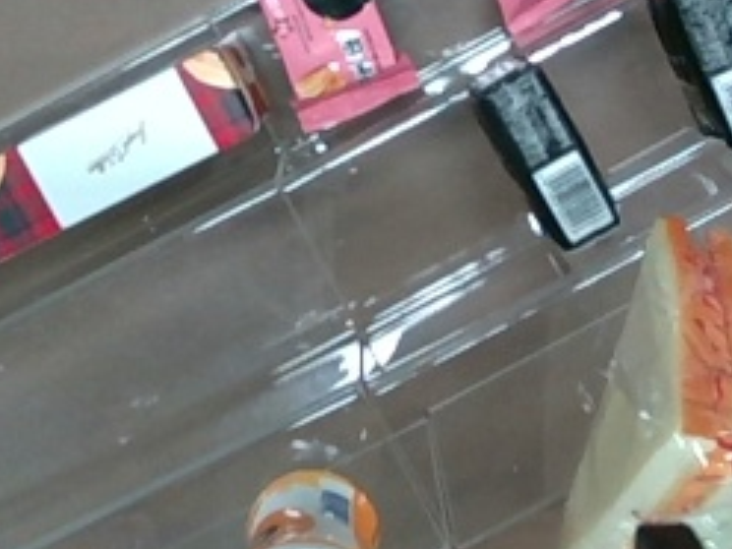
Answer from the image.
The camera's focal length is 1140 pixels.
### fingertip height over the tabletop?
42.9cm

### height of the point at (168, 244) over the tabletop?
0.0cm

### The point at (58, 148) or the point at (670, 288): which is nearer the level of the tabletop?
the point at (58, 148)

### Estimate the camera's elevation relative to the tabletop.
57.7cm

